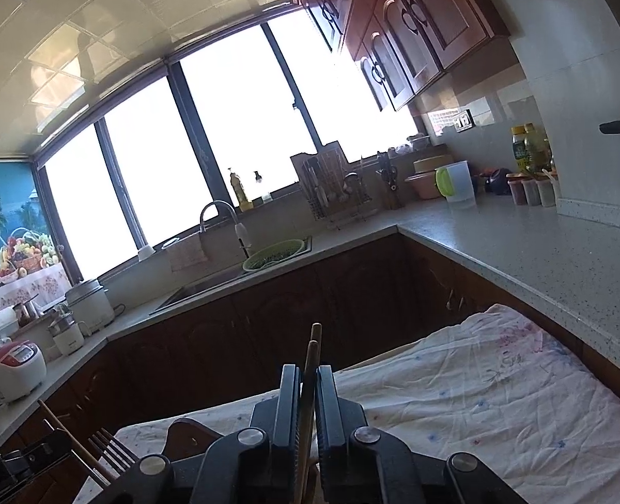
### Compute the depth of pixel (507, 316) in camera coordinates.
Roughly 43 centimeters from the viewpoint.

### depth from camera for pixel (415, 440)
Somewhere near 29 centimeters.

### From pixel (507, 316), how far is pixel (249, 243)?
I'd say 136 centimeters.

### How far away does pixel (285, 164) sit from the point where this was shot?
I'd say 187 centimeters.

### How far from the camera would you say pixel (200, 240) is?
The depth is 175 centimeters.

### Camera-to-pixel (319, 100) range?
Roughly 181 centimeters from the viewpoint.

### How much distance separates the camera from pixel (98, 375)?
113 centimeters.

